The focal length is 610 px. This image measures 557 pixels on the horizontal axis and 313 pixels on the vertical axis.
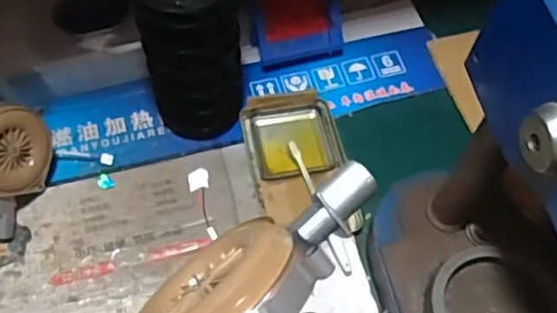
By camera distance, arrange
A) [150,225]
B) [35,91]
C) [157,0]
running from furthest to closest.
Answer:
[35,91] → [150,225] → [157,0]

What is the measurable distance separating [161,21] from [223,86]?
147 mm

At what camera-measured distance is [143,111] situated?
31.43 inches

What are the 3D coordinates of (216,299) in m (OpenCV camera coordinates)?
(-0.028, 0.064, 0.270)

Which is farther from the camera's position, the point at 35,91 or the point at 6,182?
the point at 35,91

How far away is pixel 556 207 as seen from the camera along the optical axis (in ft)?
1.364

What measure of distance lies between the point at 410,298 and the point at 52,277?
15.79 inches

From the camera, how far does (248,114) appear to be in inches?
30.77

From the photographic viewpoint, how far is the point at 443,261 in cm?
66.2

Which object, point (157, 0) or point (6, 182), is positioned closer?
point (157, 0)

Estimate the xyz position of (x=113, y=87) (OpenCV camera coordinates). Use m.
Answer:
(-0.223, -0.093, 0.814)

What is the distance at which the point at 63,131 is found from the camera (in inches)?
30.77

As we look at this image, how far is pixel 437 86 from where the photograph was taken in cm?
83.1

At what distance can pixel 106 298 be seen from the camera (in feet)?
2.211

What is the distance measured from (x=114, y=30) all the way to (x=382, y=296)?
46.9cm

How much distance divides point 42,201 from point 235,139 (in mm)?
252

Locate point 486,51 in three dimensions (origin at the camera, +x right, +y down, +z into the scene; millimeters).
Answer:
(162, -82, 491)

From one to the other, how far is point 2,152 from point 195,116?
0.225 meters

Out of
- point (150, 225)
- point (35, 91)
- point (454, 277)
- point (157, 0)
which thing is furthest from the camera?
point (35, 91)

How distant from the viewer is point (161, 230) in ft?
2.353

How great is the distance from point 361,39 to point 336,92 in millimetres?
101

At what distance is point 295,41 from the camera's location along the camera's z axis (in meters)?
0.821

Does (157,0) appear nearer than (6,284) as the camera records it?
Yes
